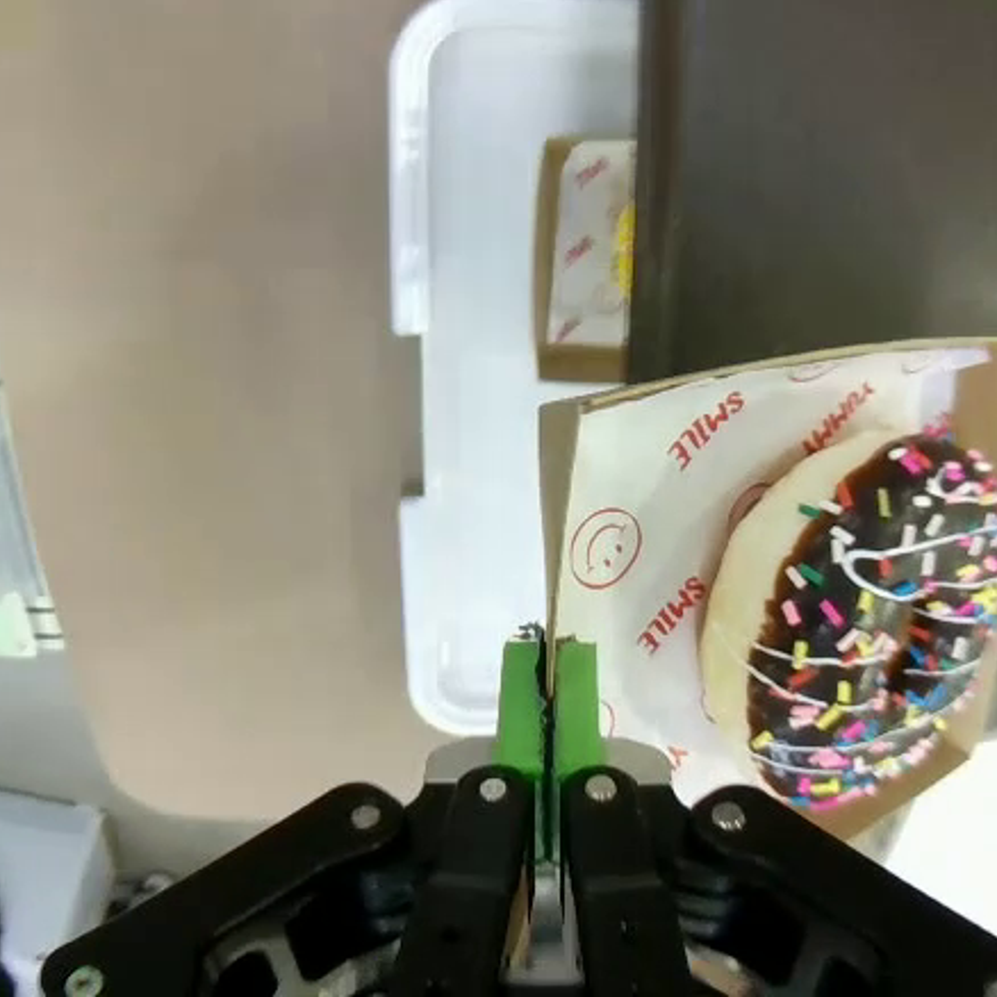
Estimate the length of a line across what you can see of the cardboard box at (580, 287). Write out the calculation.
True span ~ 13.6 cm
Endpoints: (577, 381), (586, 140)
Apparent span = sqrt((586 - 577)**2 + (381 - 140)**2) = 241 px
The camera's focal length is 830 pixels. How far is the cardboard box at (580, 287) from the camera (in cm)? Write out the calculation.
Depth = focal length * true span / apparent span = 830 * 13.6 / 241 = 46.8 cm
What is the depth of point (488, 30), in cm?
38.2
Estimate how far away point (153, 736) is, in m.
0.578
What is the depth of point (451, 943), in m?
0.077
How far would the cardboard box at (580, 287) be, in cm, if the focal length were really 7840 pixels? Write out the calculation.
Depth = focal length * true span / apparent span = 7840 * 13.6 / 241 = 442.4 cm
